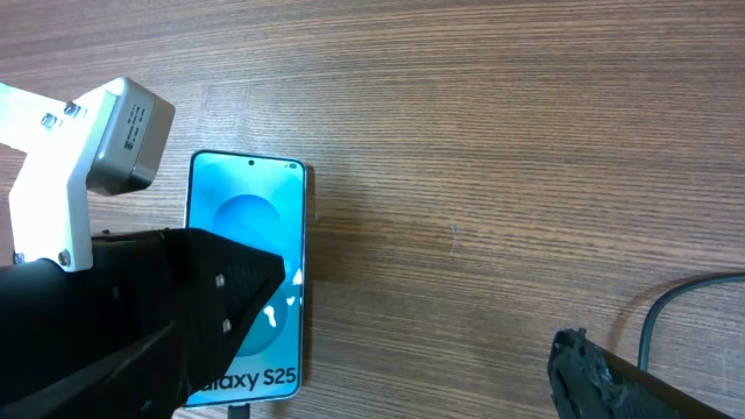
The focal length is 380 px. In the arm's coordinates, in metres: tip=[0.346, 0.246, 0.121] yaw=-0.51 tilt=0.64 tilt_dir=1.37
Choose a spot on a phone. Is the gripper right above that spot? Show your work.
Phone: pixel (248, 204)
Going straight down, the gripper lands at: (419, 306)
Gap right in the image ~ -0.095 m
Gap up in the image ~ 0.058 m
Image right, in the arm's axes = (cos(yaw), sin(yaw)) = (cos(-0.51), sin(-0.51)) = (0.873, -0.488)
Image up, in the arm's axes = (-sin(yaw), cos(yaw)) = (0.488, 0.873)
Move = gap right * image right + gap up * image up = -0.095 * (0.873, -0.488) + 0.058 * (0.488, 0.873) = (-0.055, 0.097) m
Goal = tip + move = (0.346, 0.246) + (-0.055, 0.097) = (0.291, 0.343) m
Length of the move = sqrt((-0.055)**2 + 0.097**2) = 0.112 m
Lined up (within 0.02 m)? 0.112 >= 0.02, so no
